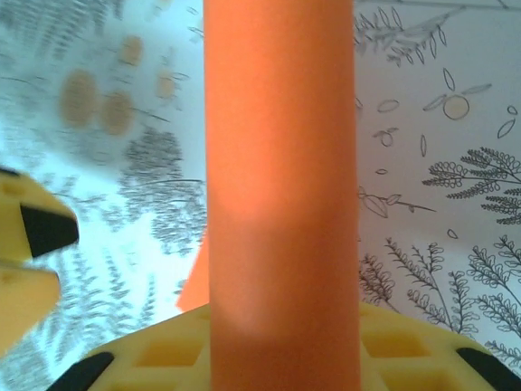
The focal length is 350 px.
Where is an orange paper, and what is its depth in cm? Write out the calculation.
Pixel: (282, 208)
Edge pixels: (207, 177), (355, 175)
Size in the image = √((355 − 207)² + (177 − 175)²) = 148 px
Actual size ≈ 2.2 cm
Distance = focal length × actual size / size in the image = 350 × 2.2 / 148 = 5.2 cm
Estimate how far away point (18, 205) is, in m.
0.143
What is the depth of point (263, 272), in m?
0.048
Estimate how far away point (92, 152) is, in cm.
23.0
